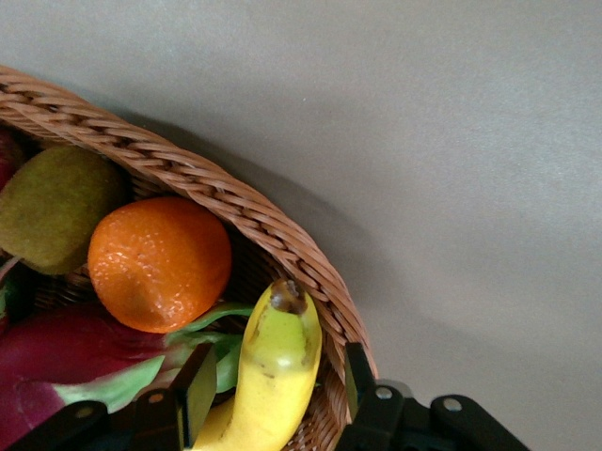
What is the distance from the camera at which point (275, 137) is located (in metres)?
0.21

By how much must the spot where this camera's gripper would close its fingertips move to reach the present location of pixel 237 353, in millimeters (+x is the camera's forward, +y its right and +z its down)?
(34, -25, 9)

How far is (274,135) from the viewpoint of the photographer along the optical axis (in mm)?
210

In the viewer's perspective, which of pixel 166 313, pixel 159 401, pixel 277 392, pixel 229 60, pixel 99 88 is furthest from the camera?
pixel 99 88

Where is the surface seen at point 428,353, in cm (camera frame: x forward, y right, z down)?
(22.7, 7.8, 8.0)

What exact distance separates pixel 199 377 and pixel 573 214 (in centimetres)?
19.8

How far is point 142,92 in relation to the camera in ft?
0.72

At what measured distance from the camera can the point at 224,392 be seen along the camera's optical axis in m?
0.20

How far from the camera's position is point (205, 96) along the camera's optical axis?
0.693 feet

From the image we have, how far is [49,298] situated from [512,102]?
31.3 cm

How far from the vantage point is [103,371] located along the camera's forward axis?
0.17 meters

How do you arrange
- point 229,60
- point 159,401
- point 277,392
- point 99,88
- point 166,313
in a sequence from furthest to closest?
point 99,88 > point 229,60 > point 166,313 > point 277,392 > point 159,401

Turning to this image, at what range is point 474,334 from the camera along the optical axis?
218mm

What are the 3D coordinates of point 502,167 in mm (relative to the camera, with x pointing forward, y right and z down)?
(190, 105, -31)

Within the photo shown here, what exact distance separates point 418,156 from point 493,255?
7.0 centimetres

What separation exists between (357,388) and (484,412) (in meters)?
0.04

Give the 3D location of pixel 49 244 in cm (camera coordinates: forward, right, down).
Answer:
(18.8, -13.2, 0.9)

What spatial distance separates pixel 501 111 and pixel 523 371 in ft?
0.50

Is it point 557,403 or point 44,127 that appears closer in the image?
point 44,127

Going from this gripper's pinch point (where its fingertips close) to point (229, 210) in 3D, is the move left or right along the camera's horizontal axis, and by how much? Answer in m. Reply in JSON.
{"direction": "left", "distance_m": 0.021}

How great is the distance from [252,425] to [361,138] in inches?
6.15

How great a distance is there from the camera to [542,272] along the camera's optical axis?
20.0 centimetres

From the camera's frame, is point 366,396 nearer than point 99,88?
Yes

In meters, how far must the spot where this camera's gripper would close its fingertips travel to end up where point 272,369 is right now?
0.02

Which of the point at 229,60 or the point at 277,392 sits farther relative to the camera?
the point at 229,60

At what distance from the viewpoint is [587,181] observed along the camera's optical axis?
0.604 ft

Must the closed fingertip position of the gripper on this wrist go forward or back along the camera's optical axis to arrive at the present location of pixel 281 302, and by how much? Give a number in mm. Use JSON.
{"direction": "back", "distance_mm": 22}
